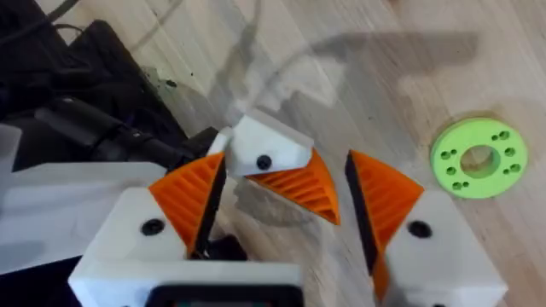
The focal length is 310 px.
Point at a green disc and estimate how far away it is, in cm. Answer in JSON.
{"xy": [480, 182], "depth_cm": 33.5}
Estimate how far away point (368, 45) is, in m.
0.34
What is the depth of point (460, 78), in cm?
32.8
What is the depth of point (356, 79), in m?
0.35
